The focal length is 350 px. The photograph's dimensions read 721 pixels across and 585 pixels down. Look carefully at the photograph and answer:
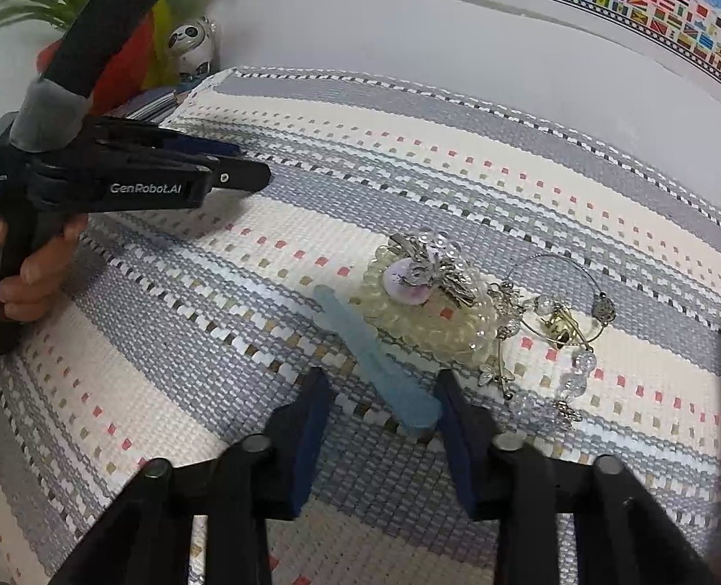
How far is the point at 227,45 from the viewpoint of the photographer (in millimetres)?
369

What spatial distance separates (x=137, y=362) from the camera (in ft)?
0.452

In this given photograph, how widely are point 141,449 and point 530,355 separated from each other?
0.563ft

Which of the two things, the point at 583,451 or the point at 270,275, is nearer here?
the point at 583,451

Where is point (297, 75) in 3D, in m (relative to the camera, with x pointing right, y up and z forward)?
(-0.069, 0.223, 0.303)

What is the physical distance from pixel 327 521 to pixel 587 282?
167 millimetres

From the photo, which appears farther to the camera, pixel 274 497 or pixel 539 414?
pixel 539 414

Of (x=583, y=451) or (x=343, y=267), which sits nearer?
(x=583, y=451)

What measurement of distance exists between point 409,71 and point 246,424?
1.078ft

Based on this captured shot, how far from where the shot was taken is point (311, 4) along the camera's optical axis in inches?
10.87

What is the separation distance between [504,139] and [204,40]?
41.6 centimetres

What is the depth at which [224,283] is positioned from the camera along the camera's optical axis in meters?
0.164

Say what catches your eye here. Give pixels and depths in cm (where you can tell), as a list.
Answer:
- pale beaded bracelet [429, 321]
- pale blue hair clip [378, 360]: 13.0 cm

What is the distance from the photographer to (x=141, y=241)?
18.7cm

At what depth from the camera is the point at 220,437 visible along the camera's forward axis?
11.9cm

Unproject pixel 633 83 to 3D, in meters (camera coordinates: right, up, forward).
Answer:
(0.223, 0.175, 0.179)

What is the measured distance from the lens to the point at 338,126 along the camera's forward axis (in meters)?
0.247

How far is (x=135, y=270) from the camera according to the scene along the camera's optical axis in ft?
0.565
